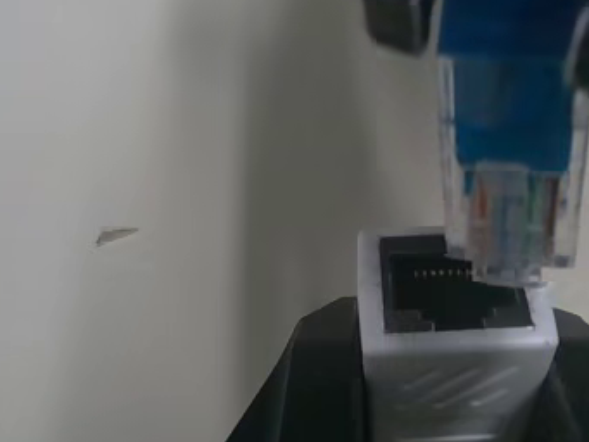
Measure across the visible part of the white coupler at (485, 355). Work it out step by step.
True size ≈ 2.0 cm
Opposite edges: (363, 363), (554, 351)
Size in the image = sqrt((554 - 363)^2 + (363 - 351)^2) = 191 px
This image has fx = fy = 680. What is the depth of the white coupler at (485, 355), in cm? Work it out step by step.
Depth = focal length * true size / size in the image = 680 * 2.0 / 191 = 7.1 cm
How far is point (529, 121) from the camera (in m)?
0.06
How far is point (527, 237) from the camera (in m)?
0.07
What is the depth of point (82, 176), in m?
0.14
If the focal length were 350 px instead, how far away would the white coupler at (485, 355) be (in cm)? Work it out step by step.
Depth = focal length * true size / size in the image = 350 * 2.0 / 191 = 3.7 cm
